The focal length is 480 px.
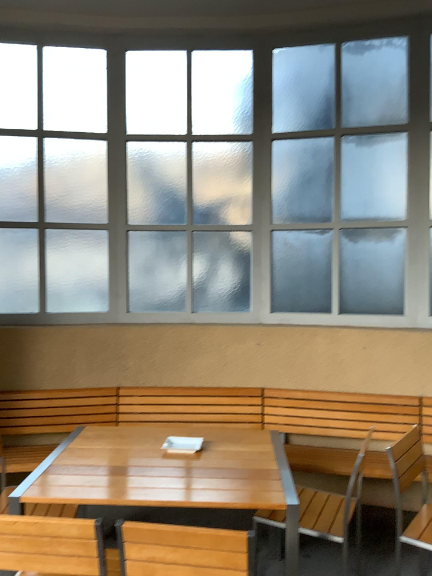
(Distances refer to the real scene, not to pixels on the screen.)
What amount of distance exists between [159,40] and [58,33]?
0.75 m

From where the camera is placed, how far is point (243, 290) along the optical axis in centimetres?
380

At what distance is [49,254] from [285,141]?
203cm

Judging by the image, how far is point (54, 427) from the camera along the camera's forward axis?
3471 mm

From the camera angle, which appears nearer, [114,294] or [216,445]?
[216,445]

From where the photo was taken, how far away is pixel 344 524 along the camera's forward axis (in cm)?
241

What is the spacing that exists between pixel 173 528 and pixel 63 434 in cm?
216

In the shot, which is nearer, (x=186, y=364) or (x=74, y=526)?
(x=74, y=526)

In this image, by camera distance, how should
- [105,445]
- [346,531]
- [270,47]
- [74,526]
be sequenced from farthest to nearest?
1. [270,47]
2. [346,531]
3. [105,445]
4. [74,526]

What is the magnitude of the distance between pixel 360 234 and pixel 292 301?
0.72m

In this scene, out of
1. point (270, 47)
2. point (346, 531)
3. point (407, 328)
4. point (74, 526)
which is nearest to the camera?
point (74, 526)

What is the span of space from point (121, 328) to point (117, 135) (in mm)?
1493

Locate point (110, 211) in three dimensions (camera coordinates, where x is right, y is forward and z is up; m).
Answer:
(-0.82, 3.75, 0.55)

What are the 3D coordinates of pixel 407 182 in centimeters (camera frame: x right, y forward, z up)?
(141, 353, 73)

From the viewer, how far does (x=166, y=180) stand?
378cm

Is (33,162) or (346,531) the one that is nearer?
(346,531)

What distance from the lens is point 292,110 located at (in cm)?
372

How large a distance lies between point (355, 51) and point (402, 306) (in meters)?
1.91

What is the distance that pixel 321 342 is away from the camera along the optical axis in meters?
3.57

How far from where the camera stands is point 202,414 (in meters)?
3.54

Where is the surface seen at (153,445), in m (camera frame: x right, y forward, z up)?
(-0.33, 2.56, -0.87)

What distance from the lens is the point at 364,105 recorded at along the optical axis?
359 cm

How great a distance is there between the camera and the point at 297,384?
3564mm
